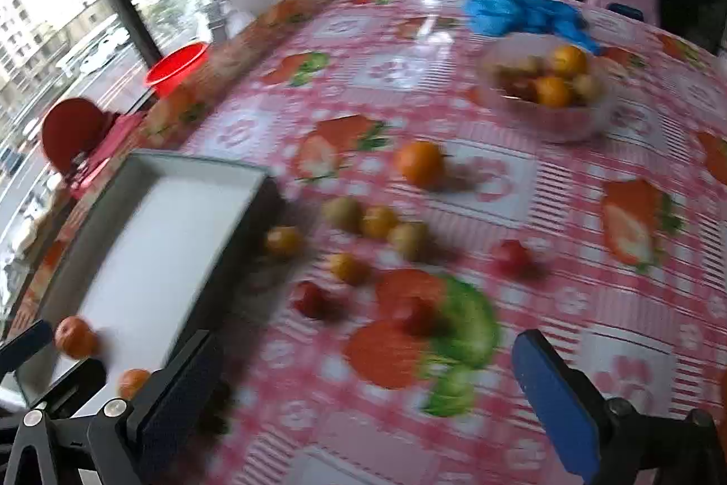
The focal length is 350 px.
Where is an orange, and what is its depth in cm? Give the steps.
Position in the image: (420, 159)
Edges: (395, 164), (443, 164)
Span in pixels = 443 - 395 = 48 px
True span ≈ 3.3 cm
Distance = focal length * true span / span in pixels = 350 * 3.3 / 48 = 24.1 cm
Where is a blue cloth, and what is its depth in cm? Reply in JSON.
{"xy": [504, 10], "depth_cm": 33.6}
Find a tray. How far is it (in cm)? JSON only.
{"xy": [149, 268], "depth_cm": 25.5}
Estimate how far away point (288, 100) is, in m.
0.346
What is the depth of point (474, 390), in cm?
16.5
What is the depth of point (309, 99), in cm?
33.7
